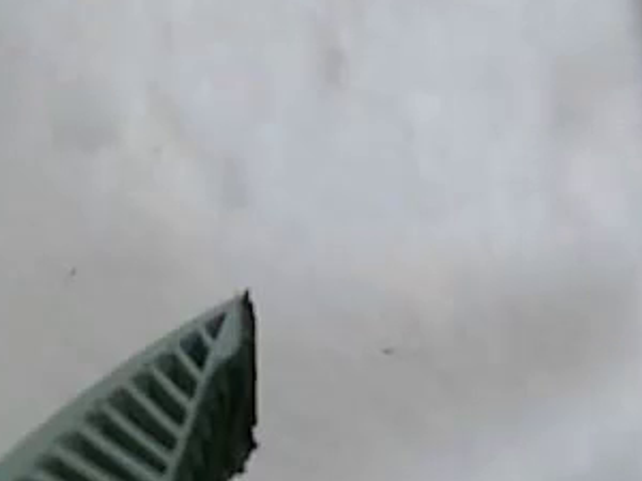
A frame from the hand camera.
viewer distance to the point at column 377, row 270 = 0.143 m.
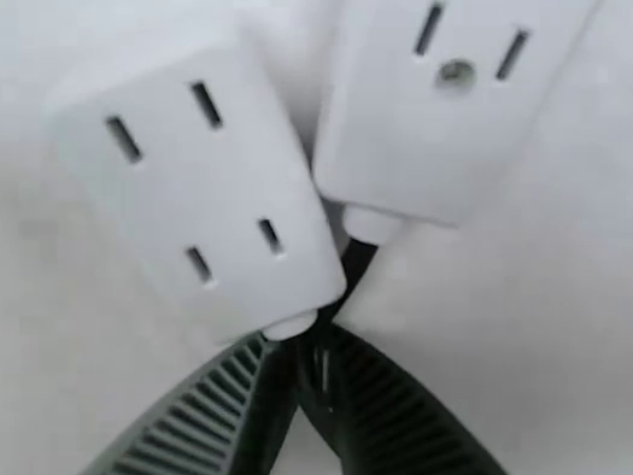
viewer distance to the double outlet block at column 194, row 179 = 0.073 m.
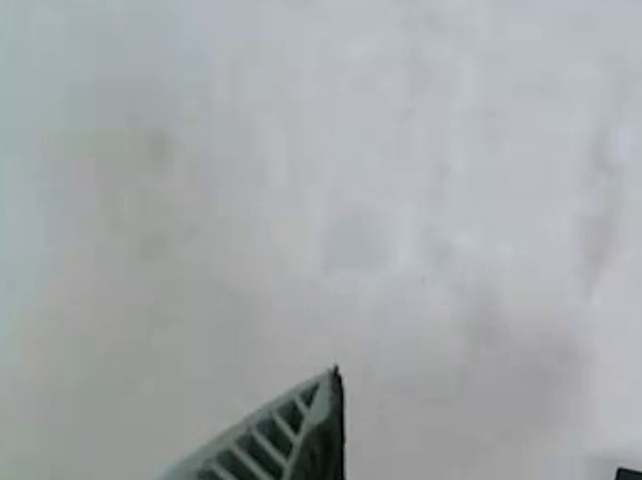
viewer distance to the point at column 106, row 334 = 0.163 m.
